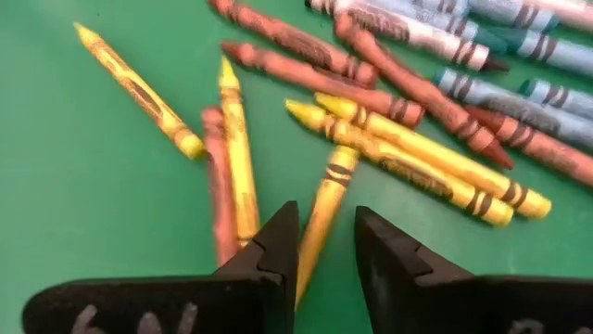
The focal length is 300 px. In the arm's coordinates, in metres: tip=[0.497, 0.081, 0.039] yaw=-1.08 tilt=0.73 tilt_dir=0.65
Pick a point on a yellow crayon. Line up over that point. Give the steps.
Yellow crayon: pixel (322, 218)
Spot straight below the gripper: (328, 219)
Gap right in the image ≈ -0.002 m
Gap up in the image ≈ 0.001 m
Image right, in the arm's axes = (cos(yaw), sin(yaw)) = (cos(-1.08), sin(-1.08)) = (0.471, -0.882)
Image up, in the arm's axes = (-sin(yaw), cos(yaw)) = (0.882, 0.471)
Move = gap right × image right + gap up × image up = -0.002 × (0.471, -0.882) + 0.001 × (0.882, 0.471) = (0.000, 0.002) m
Goal = tip + move = (0.497, 0.081) + (0.000, 0.002) = (0.497, 0.083) m
Length of the move = √(0.000² + 0.002²) = 0.002 m
Already lined up (within 0.02 m)? 0.002 < 0.02, so yes
